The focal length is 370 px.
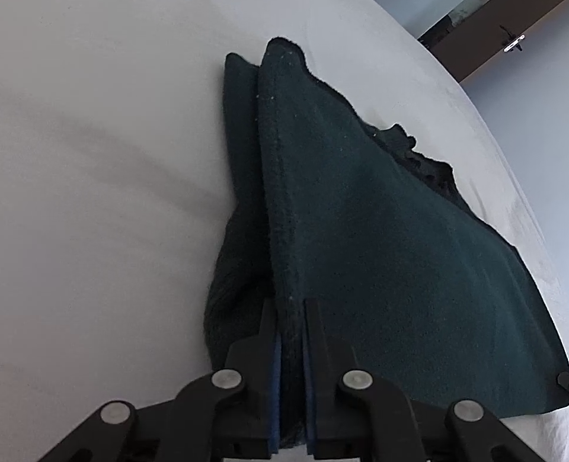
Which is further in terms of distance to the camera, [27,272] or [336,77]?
[336,77]

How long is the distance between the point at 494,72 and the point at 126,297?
236.0 centimetres

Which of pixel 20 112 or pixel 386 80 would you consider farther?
pixel 386 80

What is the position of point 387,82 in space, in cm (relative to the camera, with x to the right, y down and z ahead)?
(14.6, -20.9, 46.7)

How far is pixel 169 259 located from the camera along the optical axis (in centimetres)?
12.4

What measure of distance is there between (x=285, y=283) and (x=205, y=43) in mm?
188

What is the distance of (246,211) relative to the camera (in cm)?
15.0

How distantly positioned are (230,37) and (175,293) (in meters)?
0.217

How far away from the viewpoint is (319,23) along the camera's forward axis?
425 millimetres

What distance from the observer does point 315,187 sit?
7.13 inches

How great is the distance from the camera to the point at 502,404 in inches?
8.42

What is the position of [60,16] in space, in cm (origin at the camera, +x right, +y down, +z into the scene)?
(-12.6, -11.8, 14.8)

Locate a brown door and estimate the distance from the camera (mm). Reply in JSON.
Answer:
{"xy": [544, 3], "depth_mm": 1396}

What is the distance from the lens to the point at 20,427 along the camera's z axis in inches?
2.55

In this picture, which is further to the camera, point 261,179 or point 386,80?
point 386,80

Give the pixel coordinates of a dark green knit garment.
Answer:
(377, 243)

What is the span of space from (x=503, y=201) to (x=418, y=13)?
334.4 cm

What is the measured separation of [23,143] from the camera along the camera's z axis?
0.344 feet

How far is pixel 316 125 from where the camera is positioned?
0.702ft
